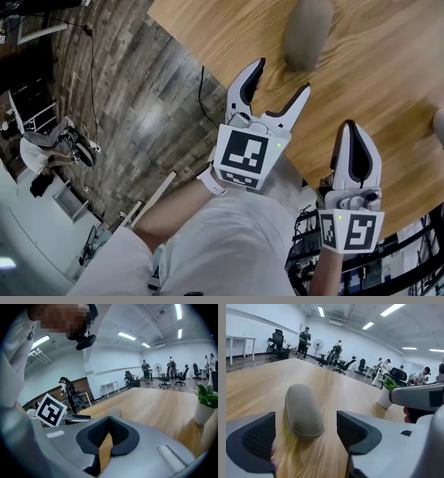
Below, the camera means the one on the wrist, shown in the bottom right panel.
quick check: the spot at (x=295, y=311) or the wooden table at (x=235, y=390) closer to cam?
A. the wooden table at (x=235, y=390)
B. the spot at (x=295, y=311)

A

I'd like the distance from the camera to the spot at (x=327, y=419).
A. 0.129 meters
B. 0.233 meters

B

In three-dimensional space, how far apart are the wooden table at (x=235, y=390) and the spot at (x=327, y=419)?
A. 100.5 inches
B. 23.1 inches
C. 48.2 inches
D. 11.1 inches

D

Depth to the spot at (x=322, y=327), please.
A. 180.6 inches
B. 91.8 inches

A

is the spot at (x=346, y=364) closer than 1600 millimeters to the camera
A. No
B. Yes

A

